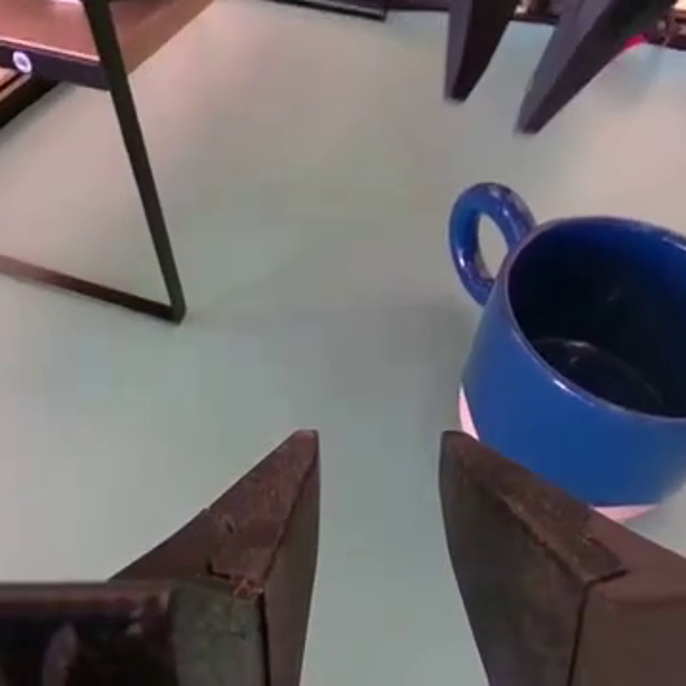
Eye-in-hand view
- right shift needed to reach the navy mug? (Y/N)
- Y
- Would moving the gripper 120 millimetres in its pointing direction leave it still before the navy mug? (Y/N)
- Y
